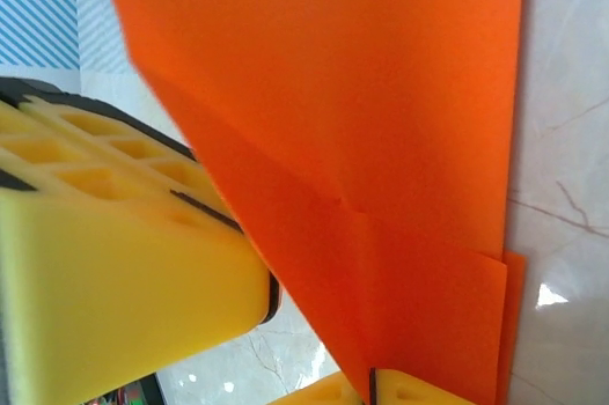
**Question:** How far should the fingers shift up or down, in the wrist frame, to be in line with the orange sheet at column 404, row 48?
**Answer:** Shift 6.5 cm up to line up.

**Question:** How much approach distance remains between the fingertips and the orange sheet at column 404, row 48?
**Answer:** 1.5 cm forward.

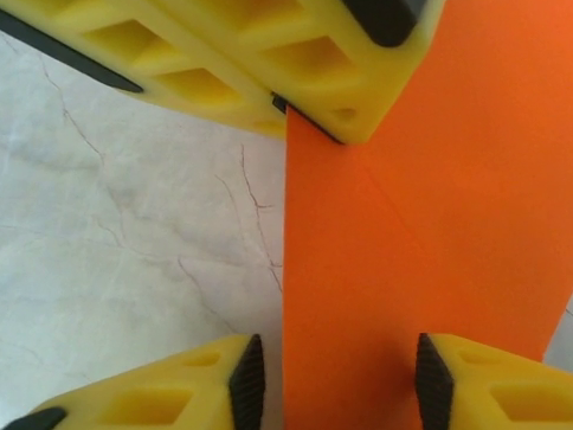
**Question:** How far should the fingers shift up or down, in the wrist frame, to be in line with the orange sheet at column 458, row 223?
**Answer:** Shift 1.3 cm up to line up.

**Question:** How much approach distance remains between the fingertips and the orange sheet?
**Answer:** 3.0 cm forward.

